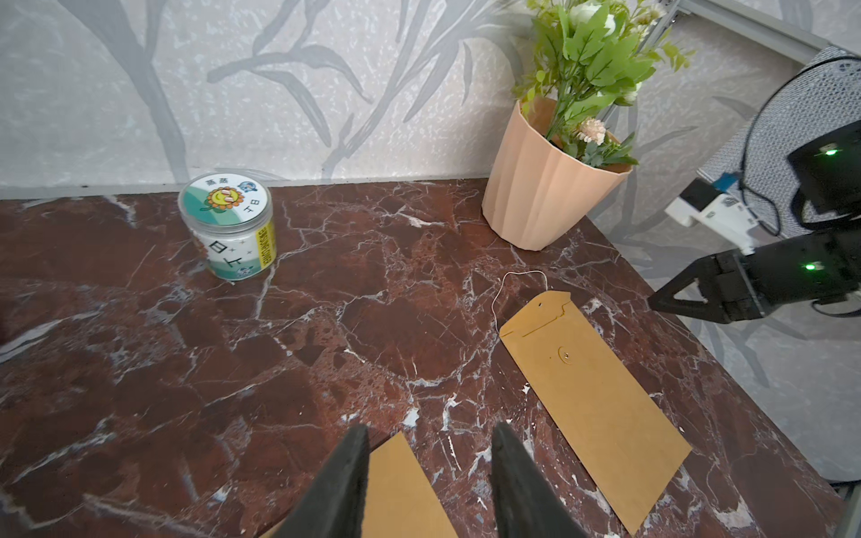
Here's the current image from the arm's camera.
the depth move for the pot at column 545, row 186 to reach the labelled jar at column 229, row 223, relative to the camera, is closer
In image terms, the vertical direction the pot at column 545, row 186 must move to reach the bag at column 592, row 396 is down.
The horizontal direction the labelled jar at column 229, row 223 must move in the image to reach the pot at column 545, row 186 is right.
In image terms, the vertical direction the bag at column 592, row 396 must move to reach the labelled jar at column 229, row 223 is up.
